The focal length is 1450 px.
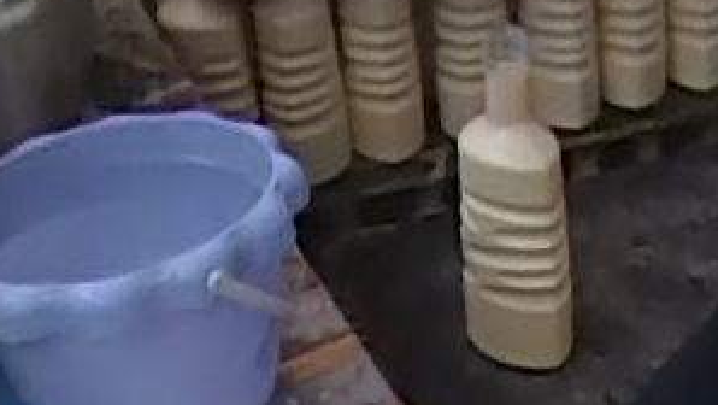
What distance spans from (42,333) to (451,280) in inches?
31.28

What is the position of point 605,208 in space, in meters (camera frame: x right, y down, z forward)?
(0.228, 0.006, 1.325)

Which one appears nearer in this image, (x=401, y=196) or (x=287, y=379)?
(x=287, y=379)

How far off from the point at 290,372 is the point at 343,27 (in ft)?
2.59

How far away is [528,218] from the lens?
106.7 cm

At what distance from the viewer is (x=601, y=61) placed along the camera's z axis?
4.996ft

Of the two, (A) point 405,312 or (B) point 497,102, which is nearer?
(B) point 497,102

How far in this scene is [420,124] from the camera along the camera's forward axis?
5.066ft

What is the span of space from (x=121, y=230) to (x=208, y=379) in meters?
0.13

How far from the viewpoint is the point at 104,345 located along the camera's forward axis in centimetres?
58.1

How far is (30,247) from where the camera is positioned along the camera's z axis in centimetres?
71.7

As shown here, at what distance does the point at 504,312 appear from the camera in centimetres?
111.6

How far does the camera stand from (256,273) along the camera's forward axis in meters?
0.61

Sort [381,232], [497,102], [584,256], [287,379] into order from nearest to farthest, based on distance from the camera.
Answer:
[287,379], [497,102], [584,256], [381,232]

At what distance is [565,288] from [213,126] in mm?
484

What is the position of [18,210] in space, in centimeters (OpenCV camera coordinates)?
(-16.0, 0.4, 70.4)

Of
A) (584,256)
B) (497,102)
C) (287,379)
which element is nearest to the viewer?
(287,379)

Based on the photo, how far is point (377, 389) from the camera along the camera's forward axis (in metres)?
0.68

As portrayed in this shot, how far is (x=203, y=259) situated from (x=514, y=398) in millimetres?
563

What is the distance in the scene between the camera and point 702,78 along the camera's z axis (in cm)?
152.3

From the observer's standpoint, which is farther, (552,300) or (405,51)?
(405,51)

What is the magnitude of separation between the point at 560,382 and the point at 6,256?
507mm

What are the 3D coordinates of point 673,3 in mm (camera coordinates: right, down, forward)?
(329, -209, 1491)
